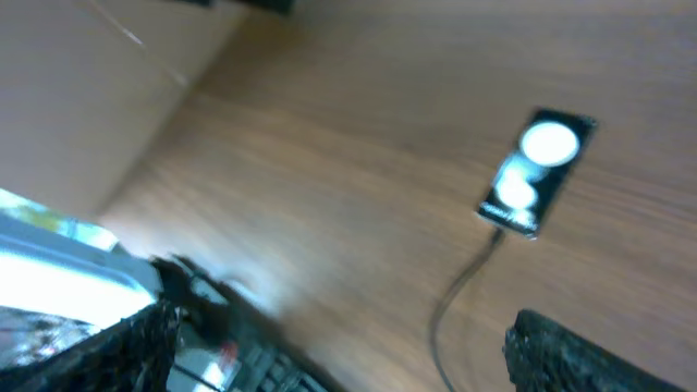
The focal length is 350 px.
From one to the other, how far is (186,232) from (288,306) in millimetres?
285

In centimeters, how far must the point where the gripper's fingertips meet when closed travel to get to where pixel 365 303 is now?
35.9

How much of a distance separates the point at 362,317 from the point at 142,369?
37.4 cm

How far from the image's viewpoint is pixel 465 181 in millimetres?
454

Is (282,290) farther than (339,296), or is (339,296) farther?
(282,290)

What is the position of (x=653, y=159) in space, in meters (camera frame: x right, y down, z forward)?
(0.326, -0.038, 0.370)

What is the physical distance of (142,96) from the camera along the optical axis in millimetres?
829

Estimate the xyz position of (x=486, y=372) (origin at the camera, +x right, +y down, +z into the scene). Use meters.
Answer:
(0.140, 0.177, 0.350)

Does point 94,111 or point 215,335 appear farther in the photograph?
point 94,111

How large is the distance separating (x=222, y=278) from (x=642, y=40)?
2.176 ft

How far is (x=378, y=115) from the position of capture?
572 mm

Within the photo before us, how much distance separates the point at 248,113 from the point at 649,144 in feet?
2.14

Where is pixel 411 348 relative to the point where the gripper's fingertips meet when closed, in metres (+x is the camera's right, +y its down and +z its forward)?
(0.073, 0.136, 0.296)

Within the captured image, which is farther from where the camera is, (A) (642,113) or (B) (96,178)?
(B) (96,178)

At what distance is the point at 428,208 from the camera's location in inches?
18.09

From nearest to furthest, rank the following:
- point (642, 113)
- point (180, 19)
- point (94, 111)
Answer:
1. point (642, 113)
2. point (94, 111)
3. point (180, 19)

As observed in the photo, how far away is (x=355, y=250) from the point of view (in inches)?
18.84

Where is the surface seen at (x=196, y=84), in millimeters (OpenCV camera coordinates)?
(-384, -286, 907)

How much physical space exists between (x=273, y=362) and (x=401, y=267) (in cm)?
19.4

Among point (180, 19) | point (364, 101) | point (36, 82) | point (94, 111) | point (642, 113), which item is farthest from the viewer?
point (180, 19)

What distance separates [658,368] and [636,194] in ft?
0.54

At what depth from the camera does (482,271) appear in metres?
0.40

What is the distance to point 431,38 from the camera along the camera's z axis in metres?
0.60

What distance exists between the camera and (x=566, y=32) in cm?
48.9

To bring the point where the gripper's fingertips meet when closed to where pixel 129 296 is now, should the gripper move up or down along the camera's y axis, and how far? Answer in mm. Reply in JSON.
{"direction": "down", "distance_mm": 63}

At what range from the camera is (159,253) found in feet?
2.17

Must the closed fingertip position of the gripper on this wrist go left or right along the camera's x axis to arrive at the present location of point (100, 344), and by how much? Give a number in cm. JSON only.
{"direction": "left", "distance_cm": 4.8}
